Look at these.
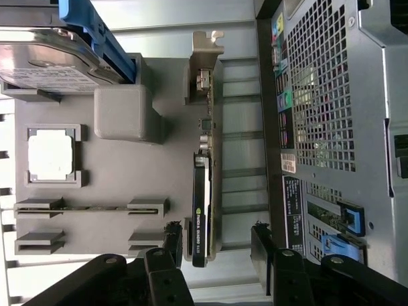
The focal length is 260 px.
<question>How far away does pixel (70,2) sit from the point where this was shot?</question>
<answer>11.8 cm</answer>
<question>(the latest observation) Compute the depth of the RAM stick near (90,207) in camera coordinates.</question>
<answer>26.9 cm</answer>
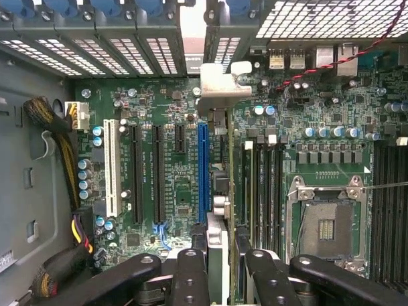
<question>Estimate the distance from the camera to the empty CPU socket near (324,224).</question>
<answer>24.7 cm</answer>
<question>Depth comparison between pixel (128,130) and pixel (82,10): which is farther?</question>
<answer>pixel (128,130)</answer>
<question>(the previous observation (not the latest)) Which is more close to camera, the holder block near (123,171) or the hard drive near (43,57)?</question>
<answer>the hard drive</answer>
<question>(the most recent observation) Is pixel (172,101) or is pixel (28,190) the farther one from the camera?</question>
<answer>pixel (172,101)</answer>
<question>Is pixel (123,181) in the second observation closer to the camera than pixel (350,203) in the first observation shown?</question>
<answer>no</answer>
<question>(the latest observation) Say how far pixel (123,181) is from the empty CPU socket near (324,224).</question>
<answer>19.1 cm</answer>
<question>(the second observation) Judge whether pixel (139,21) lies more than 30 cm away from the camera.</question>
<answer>no</answer>
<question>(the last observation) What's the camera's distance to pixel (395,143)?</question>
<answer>22.7 cm</answer>
